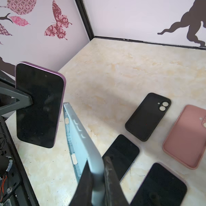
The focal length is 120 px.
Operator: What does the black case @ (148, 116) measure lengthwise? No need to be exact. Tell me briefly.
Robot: The span of the black case @ (148, 116) along its longest direction is 0.15 meters.
